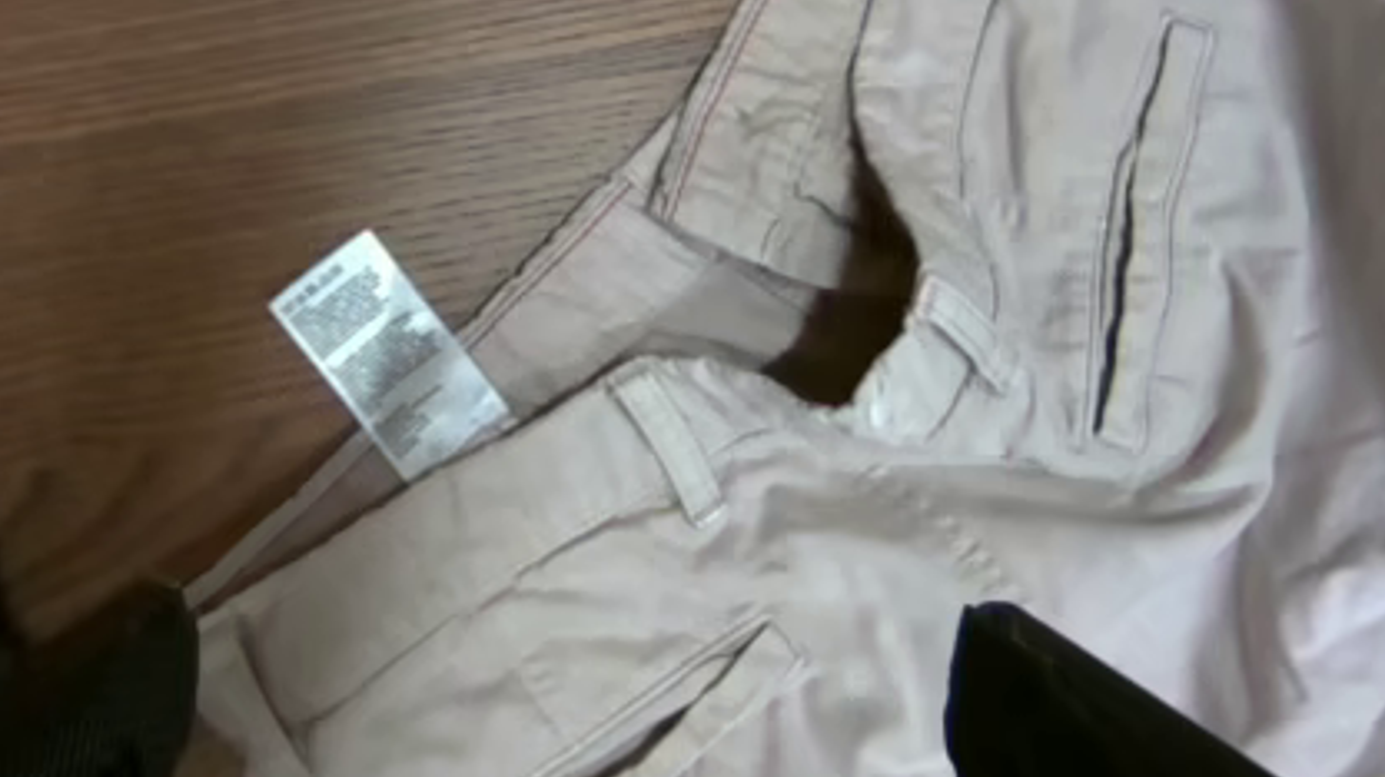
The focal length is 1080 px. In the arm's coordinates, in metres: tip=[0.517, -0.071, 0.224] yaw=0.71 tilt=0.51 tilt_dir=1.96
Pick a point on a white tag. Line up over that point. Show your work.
White tag: pixel (380, 343)
Going straight down, the gripper lands at: (438, 393)
Gap right in the image: about -0.017 m
Gap up in the image: about 0.015 m
Image right, in the arm's axes = (cos(yaw), sin(yaw)) = (cos(0.71), sin(0.71)) = (0.758, 0.652)
Image up, in the arm's axes = (-sin(yaw), cos(yaw)) = (-0.652, 0.758)
Move = gap right * image right + gap up * image up = -0.017 * (0.758, 0.652) + 0.015 * (-0.652, 0.758) = (-0.023, 0.000) m
Target = tip + move = (0.517, -0.071) + (-0.023, 0.000) = (0.494, -0.071) m
Length of the move = sqrt((-0.023)^2 + 0.000^2) = 0.023 m
Lined up before the move (within 0.02 m)? 0.023 >= 0.02, so no
